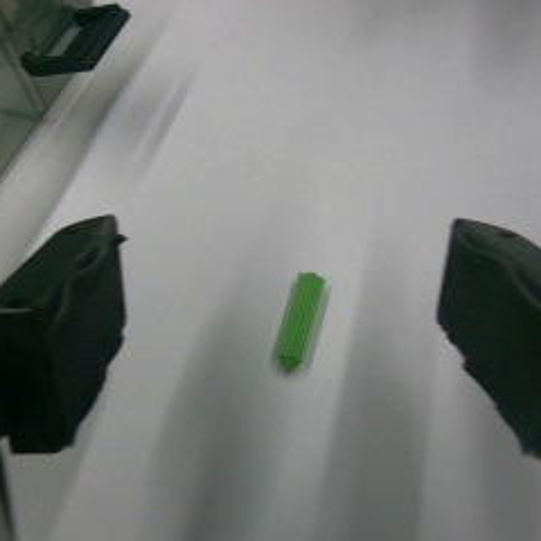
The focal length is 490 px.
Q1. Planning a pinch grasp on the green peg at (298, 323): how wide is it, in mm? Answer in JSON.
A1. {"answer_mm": 10}

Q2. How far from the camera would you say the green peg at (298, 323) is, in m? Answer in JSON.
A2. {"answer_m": 0.12}

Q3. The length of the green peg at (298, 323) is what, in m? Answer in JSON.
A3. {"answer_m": 0.03}

